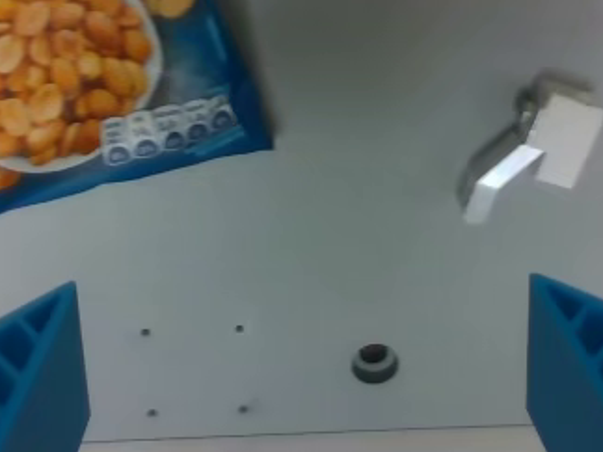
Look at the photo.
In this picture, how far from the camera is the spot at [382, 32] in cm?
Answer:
38.3
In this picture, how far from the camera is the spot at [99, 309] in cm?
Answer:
42.2
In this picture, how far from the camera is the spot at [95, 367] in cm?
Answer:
43.2
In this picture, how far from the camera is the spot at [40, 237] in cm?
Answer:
41.0
